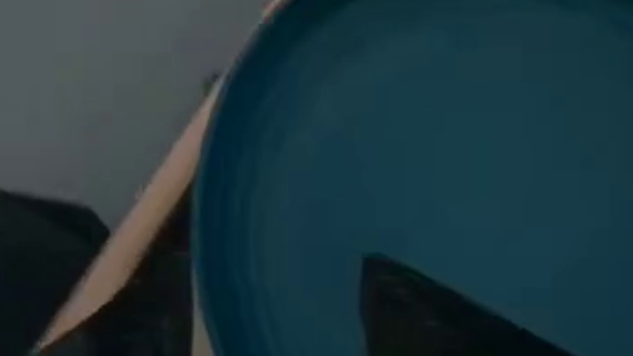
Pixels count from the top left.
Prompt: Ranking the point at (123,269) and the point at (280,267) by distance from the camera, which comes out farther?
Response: The point at (123,269).

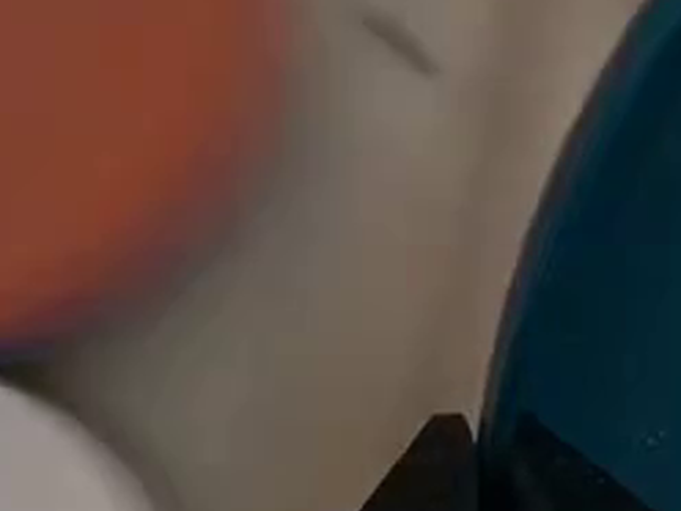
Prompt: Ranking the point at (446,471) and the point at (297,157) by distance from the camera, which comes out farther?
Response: The point at (297,157).

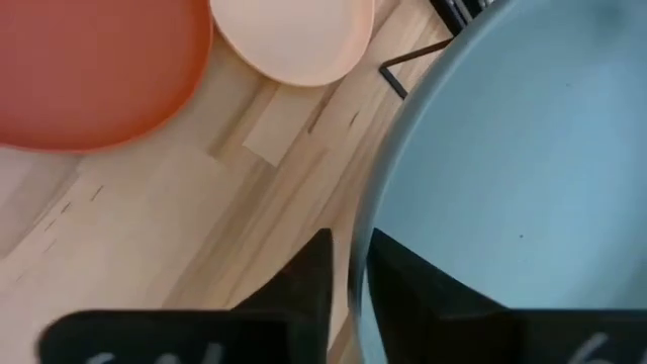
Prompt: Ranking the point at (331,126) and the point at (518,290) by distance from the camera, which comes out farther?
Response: The point at (331,126).

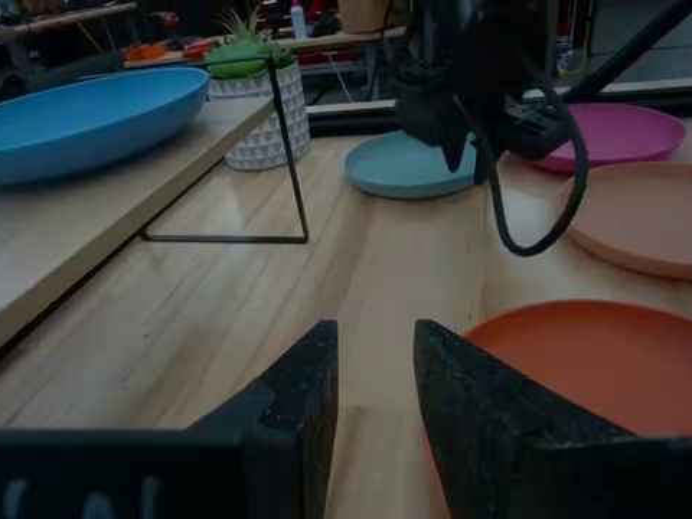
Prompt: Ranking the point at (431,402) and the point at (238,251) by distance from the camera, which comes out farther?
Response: The point at (238,251).

